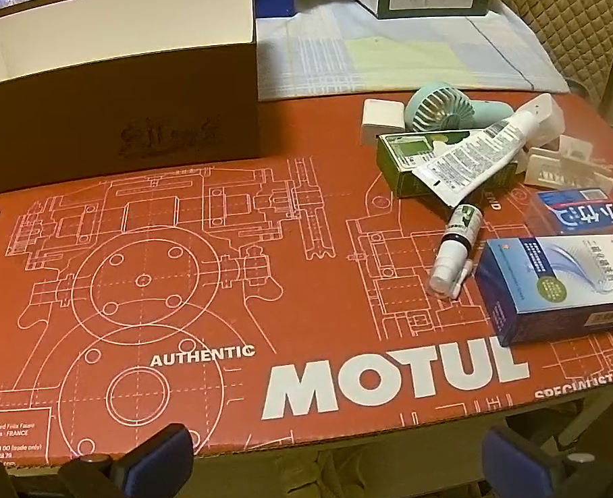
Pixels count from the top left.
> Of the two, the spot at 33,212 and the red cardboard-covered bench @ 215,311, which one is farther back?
Looks like the spot at 33,212.
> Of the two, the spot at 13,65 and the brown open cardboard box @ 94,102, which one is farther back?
Looks like the spot at 13,65.
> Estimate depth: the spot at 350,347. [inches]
It's roughly 12.1 in from the lens.
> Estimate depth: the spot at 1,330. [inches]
It's about 12.3 in away.
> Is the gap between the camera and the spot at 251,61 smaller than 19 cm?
no
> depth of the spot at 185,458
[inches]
Approximately 4.8 in.
